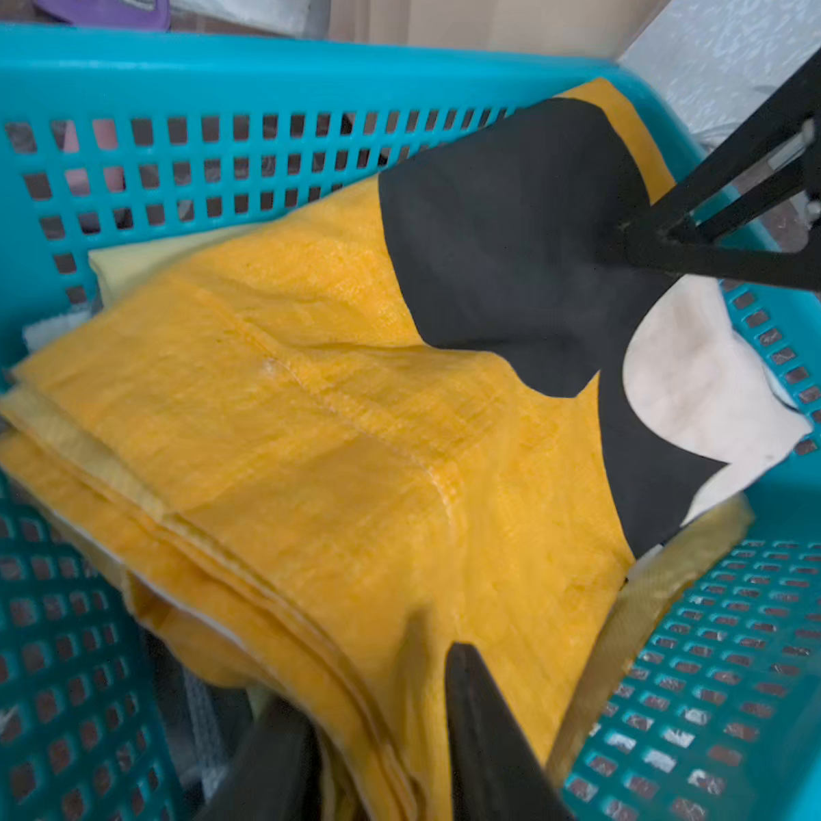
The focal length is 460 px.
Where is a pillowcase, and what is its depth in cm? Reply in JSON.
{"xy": [300, 425], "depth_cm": 12.3}
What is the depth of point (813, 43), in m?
0.485
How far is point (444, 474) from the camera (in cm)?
12.5
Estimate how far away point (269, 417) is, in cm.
12.2
